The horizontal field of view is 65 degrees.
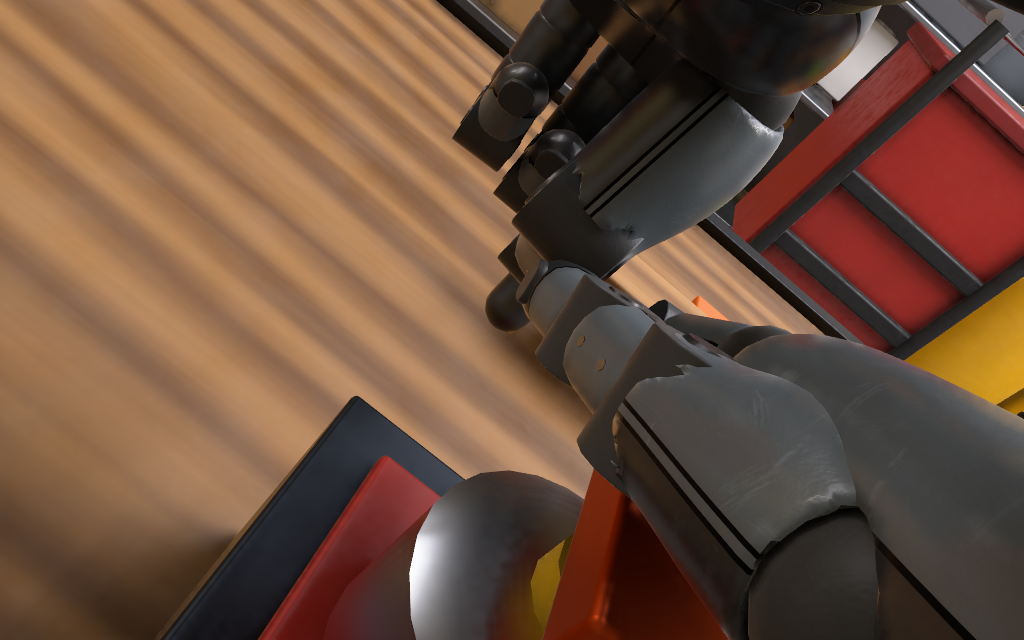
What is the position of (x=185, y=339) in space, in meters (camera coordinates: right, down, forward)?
(-0.135, 0.008, 0.335)

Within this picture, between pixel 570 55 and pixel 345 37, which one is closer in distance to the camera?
pixel 570 55

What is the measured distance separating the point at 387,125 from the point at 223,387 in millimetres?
271

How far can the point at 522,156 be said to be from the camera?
0.23 meters

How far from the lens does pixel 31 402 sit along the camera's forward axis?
28.0cm

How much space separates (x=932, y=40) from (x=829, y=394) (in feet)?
8.66

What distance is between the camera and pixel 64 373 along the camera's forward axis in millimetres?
294

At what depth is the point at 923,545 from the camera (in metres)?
0.07

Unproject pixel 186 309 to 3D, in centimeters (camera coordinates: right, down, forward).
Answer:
(-13.9, -0.4, 34.6)

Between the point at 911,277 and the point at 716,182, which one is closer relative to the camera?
the point at 716,182

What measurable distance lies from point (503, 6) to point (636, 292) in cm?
316.2

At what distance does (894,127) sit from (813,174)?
273 mm

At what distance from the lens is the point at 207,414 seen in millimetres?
319

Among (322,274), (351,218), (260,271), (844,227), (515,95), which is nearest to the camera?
(515,95)

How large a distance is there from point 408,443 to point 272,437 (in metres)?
0.11

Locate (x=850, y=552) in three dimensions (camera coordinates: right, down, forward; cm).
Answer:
(3.3, 2.3, 7.9)

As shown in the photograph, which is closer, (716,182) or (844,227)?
(716,182)

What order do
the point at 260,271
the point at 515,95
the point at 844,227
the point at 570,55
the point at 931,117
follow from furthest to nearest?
the point at 844,227 → the point at 931,117 → the point at 260,271 → the point at 570,55 → the point at 515,95

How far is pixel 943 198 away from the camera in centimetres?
236.3

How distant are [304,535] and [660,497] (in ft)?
0.42

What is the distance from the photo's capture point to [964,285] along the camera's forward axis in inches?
95.94

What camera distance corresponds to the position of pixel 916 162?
2337 millimetres

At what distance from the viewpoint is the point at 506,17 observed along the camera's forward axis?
3.35 meters
